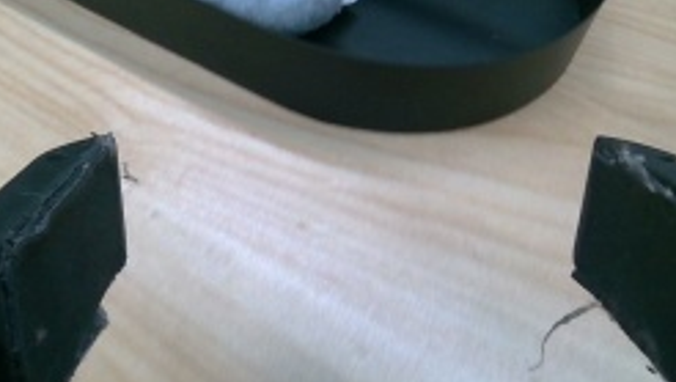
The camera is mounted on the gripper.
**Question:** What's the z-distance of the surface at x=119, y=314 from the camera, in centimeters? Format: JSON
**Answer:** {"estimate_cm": 14.5}

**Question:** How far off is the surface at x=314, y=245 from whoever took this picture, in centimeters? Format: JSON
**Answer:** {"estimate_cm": 16.1}

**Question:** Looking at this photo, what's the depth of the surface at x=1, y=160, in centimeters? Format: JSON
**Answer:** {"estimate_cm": 16.7}

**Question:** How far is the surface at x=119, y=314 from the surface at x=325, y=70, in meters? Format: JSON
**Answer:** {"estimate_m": 0.084}

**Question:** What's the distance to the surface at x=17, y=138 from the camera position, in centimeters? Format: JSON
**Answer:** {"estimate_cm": 17.2}

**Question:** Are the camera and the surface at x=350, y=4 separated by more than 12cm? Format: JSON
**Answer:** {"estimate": true}

